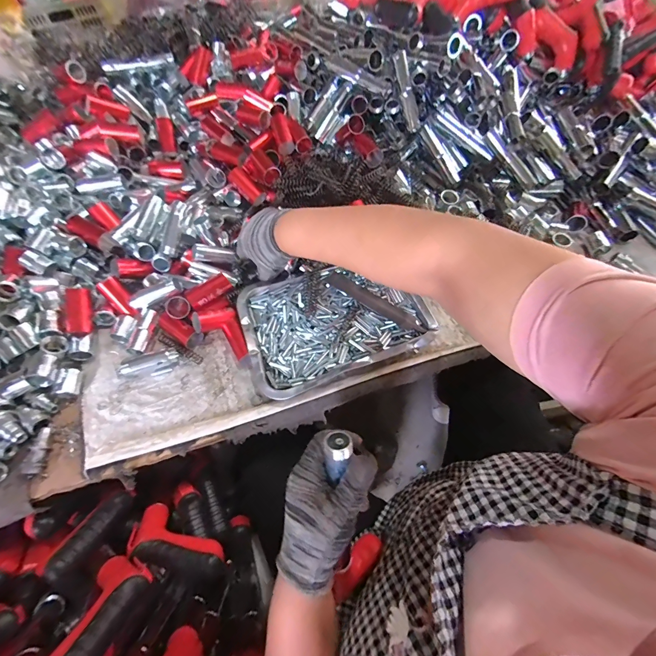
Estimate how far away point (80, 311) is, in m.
0.452
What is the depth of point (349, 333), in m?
0.468
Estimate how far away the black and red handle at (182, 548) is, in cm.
41.2
